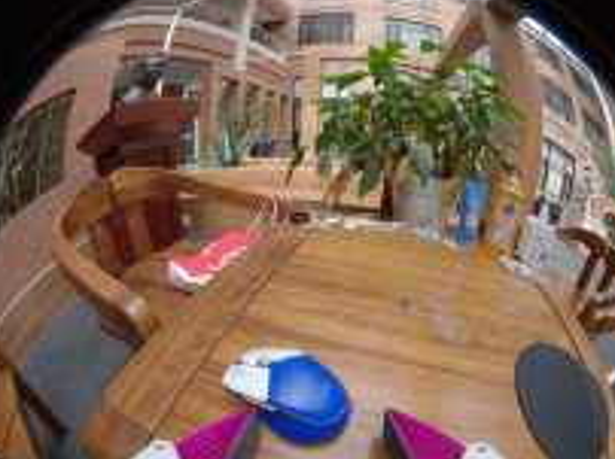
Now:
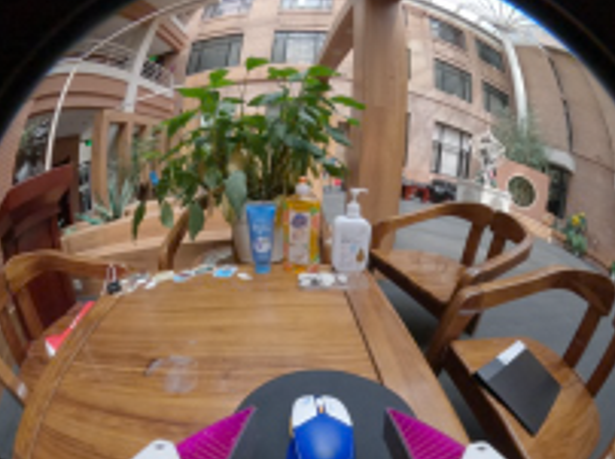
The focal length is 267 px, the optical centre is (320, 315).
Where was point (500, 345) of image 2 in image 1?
[606, 367]
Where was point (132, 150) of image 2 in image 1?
[245, 107]
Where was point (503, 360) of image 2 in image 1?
[608, 380]
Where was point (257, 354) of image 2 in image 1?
[506, 320]
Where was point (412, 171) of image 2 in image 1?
hidden
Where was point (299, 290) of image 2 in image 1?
[506, 271]
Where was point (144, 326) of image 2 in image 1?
[371, 265]
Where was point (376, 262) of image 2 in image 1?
hidden
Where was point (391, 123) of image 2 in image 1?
[530, 135]
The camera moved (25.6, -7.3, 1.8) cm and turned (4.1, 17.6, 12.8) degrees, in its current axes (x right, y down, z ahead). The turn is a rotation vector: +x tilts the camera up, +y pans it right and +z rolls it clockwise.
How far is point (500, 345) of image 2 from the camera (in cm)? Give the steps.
In image 1: (606, 367)
Lens distortion: too large to triangulate
Estimated depth ≈ 67.4 cm
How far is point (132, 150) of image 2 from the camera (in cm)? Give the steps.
In image 1: (245, 107)
Lens distortion: too large to triangulate
Estimated depth ≈ 383.2 cm
